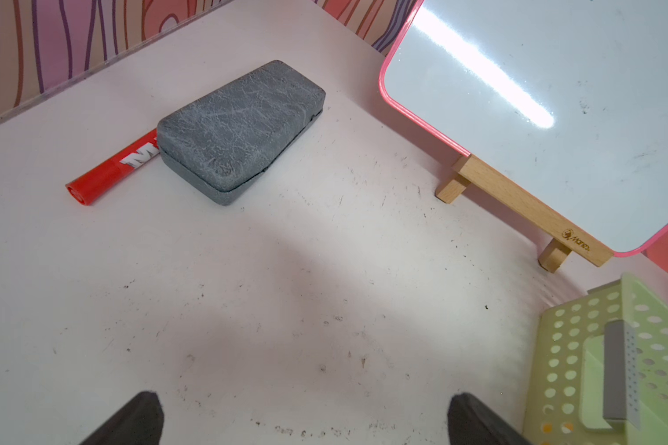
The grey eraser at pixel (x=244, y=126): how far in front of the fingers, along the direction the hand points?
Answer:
19.1 centimetres
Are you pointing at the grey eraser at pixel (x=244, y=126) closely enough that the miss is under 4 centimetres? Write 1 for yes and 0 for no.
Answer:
0
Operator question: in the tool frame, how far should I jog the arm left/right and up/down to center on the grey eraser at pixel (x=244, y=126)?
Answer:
left: 5.0 centimetres, up: 6.0 centimetres
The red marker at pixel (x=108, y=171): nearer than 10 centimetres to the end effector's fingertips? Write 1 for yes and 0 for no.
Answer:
0
